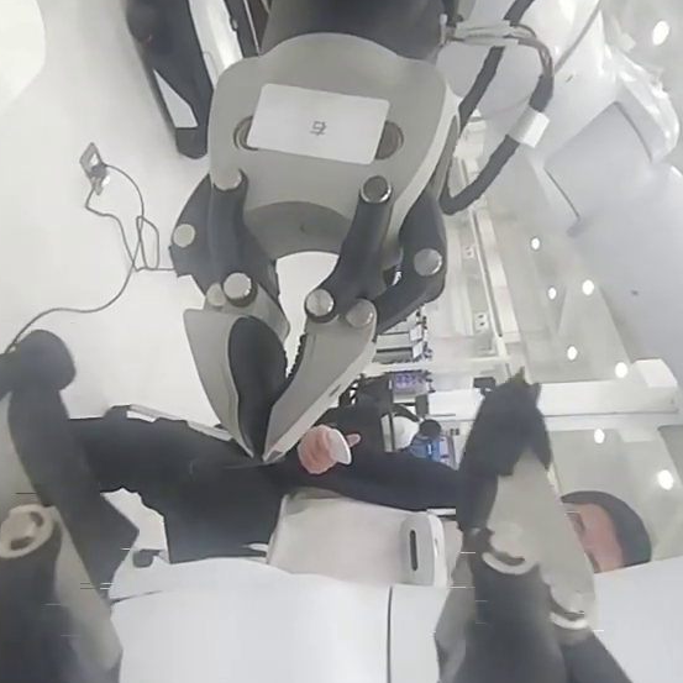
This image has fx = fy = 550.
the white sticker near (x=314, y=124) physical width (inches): 0.8
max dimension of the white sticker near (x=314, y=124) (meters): 0.039
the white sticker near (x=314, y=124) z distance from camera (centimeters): 16.0
